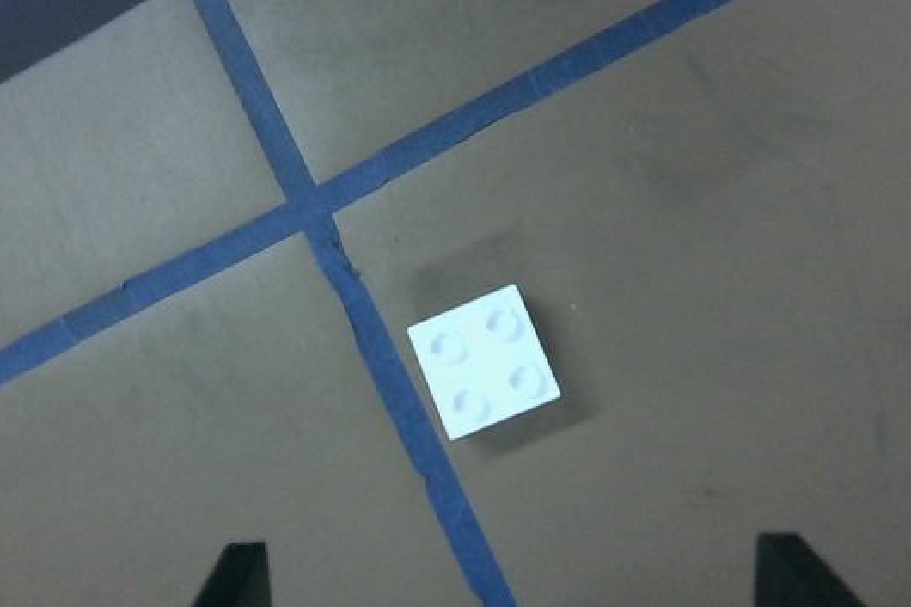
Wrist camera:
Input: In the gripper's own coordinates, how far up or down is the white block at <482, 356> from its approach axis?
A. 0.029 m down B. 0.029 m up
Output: B.
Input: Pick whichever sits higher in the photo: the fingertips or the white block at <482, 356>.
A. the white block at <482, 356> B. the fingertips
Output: A.
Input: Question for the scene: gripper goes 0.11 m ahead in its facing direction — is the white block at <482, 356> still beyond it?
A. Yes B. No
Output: B.
